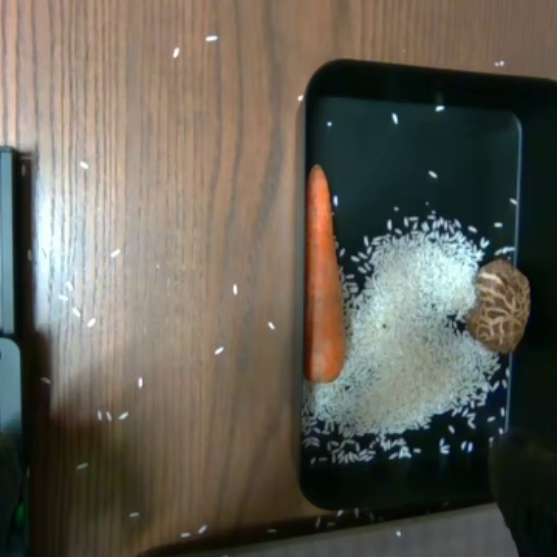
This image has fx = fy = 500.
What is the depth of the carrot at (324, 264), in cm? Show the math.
True size ≈ 12.9 cm
Edge pixels: (324, 174), (324, 381)
Size in the image = 381 − 174 = 207 px
Distance = focal length × true size / size in the image = 500 × 12.9 / 207 = 31.2 cm
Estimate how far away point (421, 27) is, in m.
0.34
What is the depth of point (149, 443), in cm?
32.1
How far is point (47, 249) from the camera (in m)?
0.30
